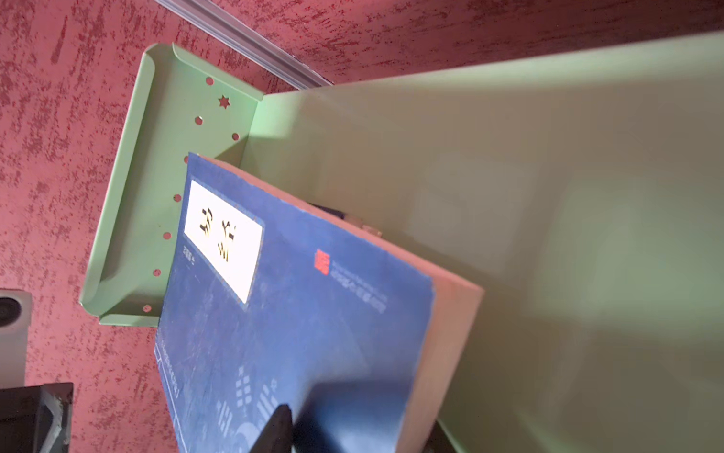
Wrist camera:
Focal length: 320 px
Prompt: What's the range from the camera to pixel (414, 427)?
Response: 7 cm

Prompt: ok so pixel (19, 422) and pixel (5, 175), which one is further away from the camera in this shot
Response: pixel (5, 175)

Prompt: Which is at less depth: pixel (641, 270) or pixel (213, 95)?
Response: pixel (641, 270)

Prompt: Estimate the camera's range to pixel (634, 329).
Response: 8 cm

Prompt: Where along the depth axis is pixel (576, 339), counting from the camera?
Response: 8 cm

Prompt: What's the length of the vector from pixel (5, 175) to pixel (213, 95)?
Response: 43 cm

Prompt: Can you estimate how far pixel (641, 270) is from pixel (576, 339)?
Response: 2 cm

